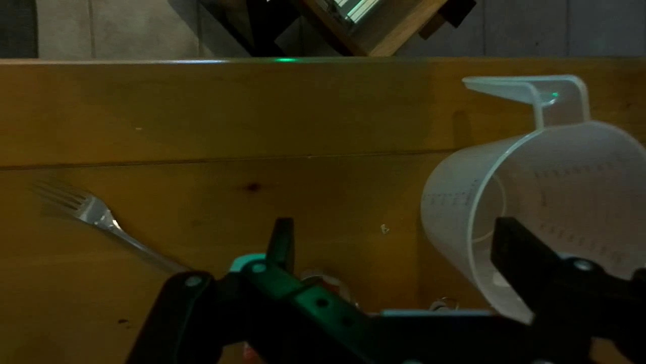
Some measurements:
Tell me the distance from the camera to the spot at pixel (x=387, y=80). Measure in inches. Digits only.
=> 13.1
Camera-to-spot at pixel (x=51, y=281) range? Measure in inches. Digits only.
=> 11.9
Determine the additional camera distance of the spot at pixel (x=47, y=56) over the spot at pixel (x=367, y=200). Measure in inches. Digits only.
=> 28.9
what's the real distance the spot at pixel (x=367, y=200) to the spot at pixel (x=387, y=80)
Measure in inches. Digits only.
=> 4.3
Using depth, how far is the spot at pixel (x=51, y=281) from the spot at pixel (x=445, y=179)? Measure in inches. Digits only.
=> 13.0
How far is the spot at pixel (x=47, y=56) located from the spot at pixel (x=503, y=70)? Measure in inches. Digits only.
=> 48.6
